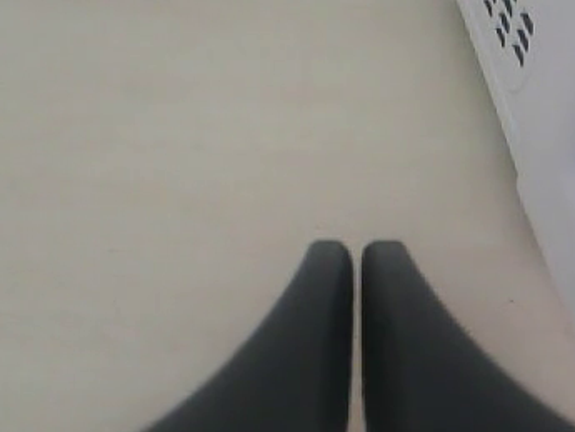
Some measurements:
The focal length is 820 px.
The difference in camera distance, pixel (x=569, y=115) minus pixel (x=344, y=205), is -6.4cm.
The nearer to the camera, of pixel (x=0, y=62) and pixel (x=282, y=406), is pixel (x=282, y=406).
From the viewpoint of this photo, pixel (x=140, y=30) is 57.5cm away.
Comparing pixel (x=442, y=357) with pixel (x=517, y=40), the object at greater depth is pixel (x=517, y=40).
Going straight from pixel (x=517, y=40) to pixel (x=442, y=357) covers 39.6cm.
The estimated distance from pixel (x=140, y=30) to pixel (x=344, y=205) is 22.7cm.
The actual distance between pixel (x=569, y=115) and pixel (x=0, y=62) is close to 35.3cm.
